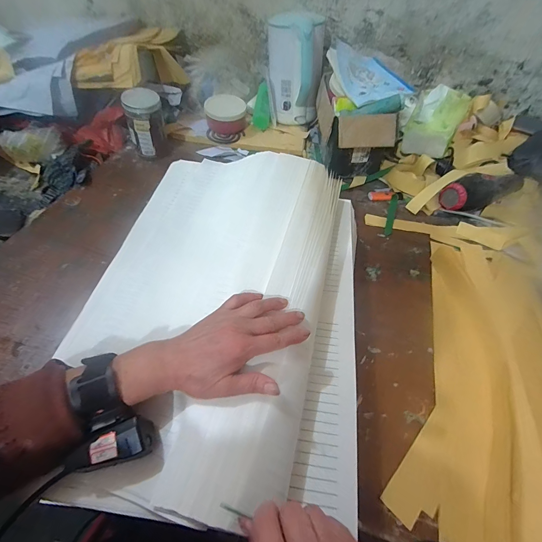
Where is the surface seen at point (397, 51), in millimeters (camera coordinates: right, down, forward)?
(354, -614, 821)

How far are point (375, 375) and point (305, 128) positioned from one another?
2.426ft

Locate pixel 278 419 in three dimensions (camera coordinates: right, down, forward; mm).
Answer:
(7, 147, 291)

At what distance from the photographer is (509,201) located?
769 millimetres

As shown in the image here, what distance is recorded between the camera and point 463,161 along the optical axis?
77.0 cm

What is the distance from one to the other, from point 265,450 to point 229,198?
0.379 metres

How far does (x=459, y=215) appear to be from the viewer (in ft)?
2.367

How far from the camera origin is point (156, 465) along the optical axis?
27.1cm

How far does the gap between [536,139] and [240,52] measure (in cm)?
88.5

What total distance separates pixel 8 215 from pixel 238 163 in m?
0.516

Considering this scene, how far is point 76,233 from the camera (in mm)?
593

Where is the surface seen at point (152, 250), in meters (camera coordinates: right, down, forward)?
(-0.182, -0.032, 0.451)

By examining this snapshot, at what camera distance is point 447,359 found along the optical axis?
481 mm

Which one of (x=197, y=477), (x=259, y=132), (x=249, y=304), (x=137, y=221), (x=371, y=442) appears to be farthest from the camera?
(x=259, y=132)

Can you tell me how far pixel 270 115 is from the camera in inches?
34.26

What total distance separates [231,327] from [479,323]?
1.478ft

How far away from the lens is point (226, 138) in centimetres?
84.1

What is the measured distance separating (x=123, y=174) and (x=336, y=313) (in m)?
0.613

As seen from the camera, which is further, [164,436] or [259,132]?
[259,132]

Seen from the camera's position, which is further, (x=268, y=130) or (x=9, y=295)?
(x=268, y=130)

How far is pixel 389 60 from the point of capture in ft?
2.417

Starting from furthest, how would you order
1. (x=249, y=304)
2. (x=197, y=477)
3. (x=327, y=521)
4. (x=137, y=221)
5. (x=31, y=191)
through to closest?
(x=31, y=191) → (x=137, y=221) → (x=249, y=304) → (x=197, y=477) → (x=327, y=521)
